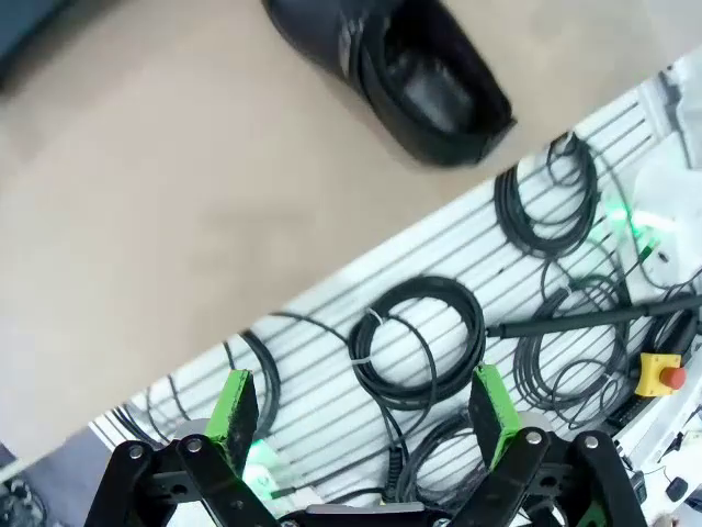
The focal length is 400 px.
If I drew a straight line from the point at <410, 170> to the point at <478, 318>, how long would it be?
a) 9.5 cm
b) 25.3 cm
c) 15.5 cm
b)
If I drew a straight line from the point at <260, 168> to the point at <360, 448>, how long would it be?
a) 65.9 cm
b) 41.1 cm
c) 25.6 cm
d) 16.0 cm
b)
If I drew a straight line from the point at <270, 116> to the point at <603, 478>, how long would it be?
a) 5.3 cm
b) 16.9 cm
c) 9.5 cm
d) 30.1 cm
d)
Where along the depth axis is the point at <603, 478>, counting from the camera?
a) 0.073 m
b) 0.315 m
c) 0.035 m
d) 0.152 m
a)
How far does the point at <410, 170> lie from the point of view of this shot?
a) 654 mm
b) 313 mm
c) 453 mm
b)
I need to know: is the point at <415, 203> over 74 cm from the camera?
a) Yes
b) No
b)
